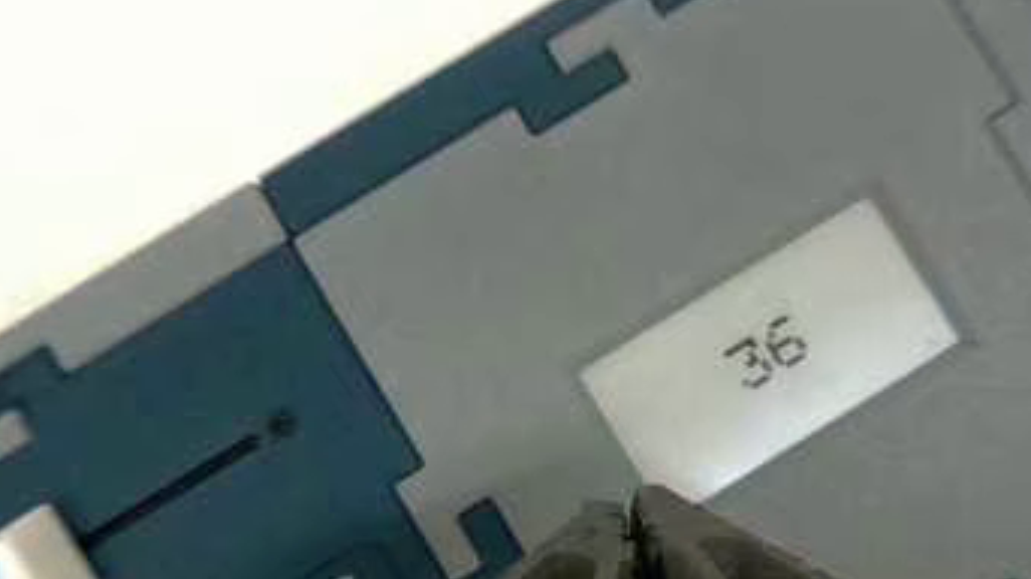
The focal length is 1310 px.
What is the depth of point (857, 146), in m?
0.188
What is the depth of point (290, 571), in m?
0.183
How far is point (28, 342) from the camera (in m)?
0.186
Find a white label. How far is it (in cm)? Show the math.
Pixel: (824, 321)
Opposite edges: (626, 446), (912, 267)
Size in the image = √((912 − 626)² + (446 − 267)²) = 337 px
Actual size ≈ 4.8 cm
Distance from the camera = focal length × actual size ÷ size in the image = 1310 × 4.8 ÷ 337 = 18.7 cm
